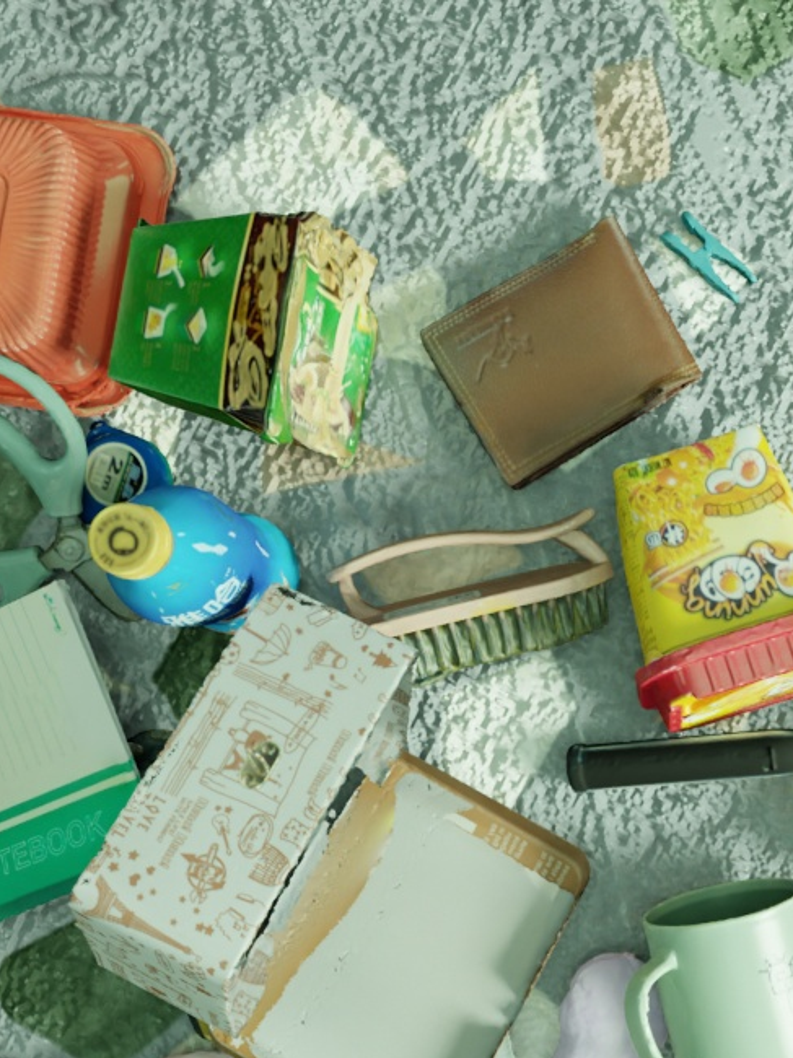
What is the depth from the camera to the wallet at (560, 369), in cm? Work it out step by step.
Opposite edges: (462, 412), (658, 294)
Actual size across the line of sight ≈ 12.1 cm
Apparent size = sqrt((658 - 462)^2 + (412 - 294)^2) = 229 px
Focal length ≈ 1490 px
Distance = focal length * actual size / apparent size = 1490 * 12.1 / 229 = 78.7 cm
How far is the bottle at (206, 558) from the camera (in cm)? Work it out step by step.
Opposite edges: (91, 560), (297, 560)
Actual size across the line of sight ≈ 9.7 cm
Apparent size = 297 - 91 = 206 px
Distance = focal length * actual size / apparent size = 1490 * 9.7 / 206 = 70.2 cm
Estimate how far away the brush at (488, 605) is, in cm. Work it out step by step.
Opposite edges: (357, 620), (608, 555)
Actual size across the line of sight ≈ 13.3 cm
Apparent size = sqrt((608 - 357)^2 + (620 - 555)^2) = 259 px
Distance = focal length * actual size / apparent size = 1490 * 13.3 / 259 = 76.5 cm
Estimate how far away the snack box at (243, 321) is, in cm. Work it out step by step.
Opposite edges: (113, 333), (377, 333)
Actual size across the line of sight ≈ 13.6 cm
Apparent size = 377 - 113 = 264 px
Distance = focal length * actual size / apparent size = 1490 * 13.6 / 264 = 76.8 cm
